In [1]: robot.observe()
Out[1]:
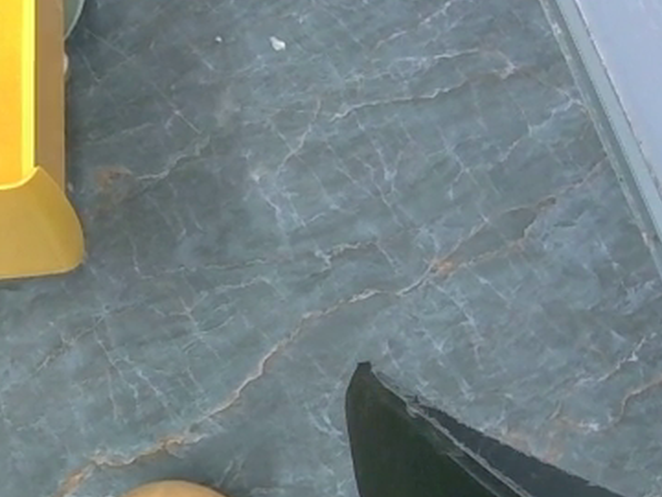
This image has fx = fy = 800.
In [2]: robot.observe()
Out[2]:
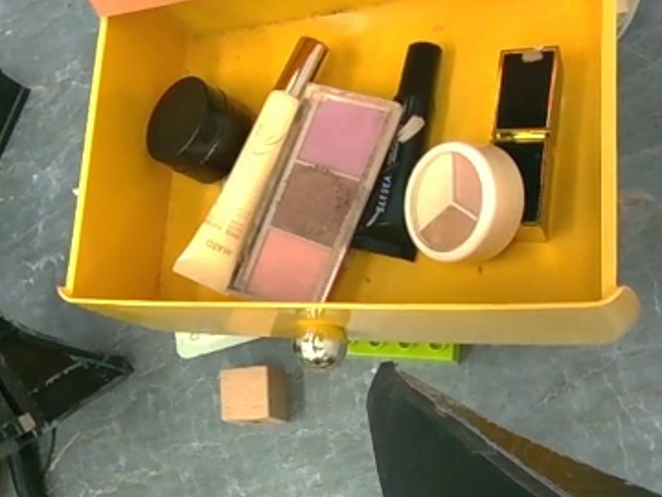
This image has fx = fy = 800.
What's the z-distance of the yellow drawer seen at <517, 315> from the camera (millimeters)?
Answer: Depth: 285 mm.
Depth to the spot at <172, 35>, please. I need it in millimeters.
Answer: 414 mm.
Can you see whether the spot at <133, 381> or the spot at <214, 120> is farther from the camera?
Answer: The more distant is the spot at <133, 381>.
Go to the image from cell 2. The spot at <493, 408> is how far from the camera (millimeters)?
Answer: 436 mm or so.
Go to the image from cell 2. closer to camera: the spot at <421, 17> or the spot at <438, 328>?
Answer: The spot at <438, 328> is the nearer one.
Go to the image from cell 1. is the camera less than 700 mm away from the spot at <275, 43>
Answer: yes
